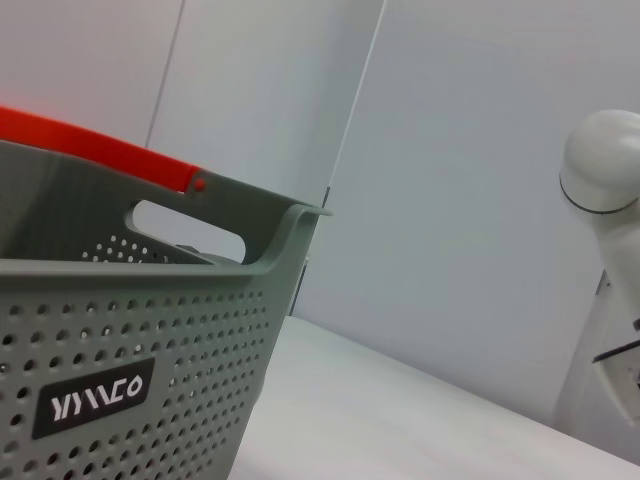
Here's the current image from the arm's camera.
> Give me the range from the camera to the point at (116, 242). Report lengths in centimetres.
47.7 cm
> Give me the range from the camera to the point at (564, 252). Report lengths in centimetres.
80.0 cm
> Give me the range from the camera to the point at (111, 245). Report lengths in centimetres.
47.8 cm
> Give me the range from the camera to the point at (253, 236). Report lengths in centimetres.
42.5 cm
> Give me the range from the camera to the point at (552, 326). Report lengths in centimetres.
80.7 cm
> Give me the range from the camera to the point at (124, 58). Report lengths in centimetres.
51.9 cm
